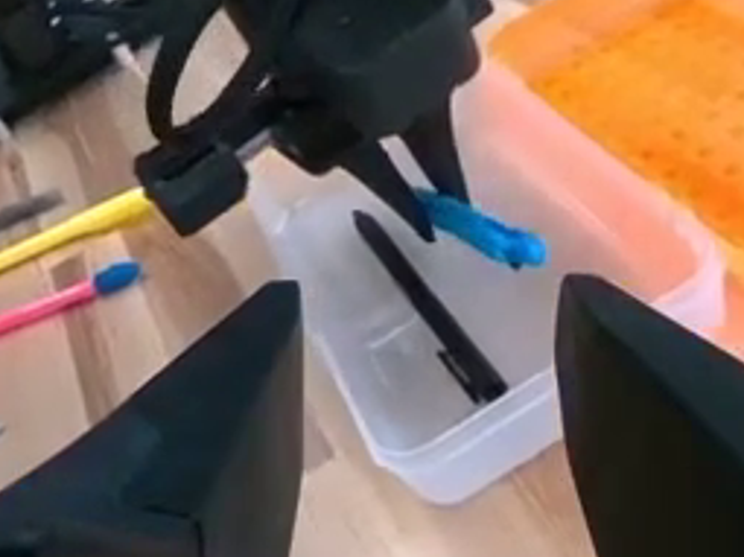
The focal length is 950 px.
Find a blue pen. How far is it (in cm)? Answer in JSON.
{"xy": [509, 243], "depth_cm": 35.4}
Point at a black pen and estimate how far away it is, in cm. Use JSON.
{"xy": [465, 360], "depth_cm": 35.0}
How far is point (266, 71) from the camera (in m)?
0.333
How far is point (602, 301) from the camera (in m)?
0.095
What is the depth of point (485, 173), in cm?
43.7
